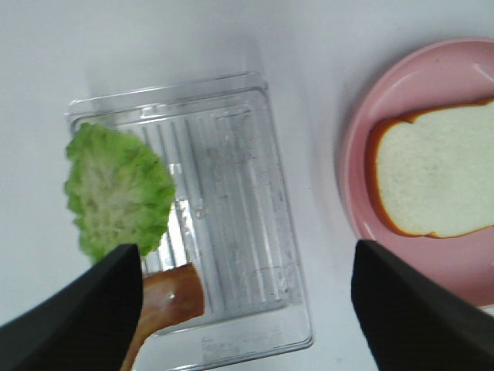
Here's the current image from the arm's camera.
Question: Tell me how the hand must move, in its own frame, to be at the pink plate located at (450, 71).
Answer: 168 mm right, 36 mm up, 213 mm forward

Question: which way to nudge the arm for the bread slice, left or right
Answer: right

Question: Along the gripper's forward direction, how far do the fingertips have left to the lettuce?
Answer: about 158 mm

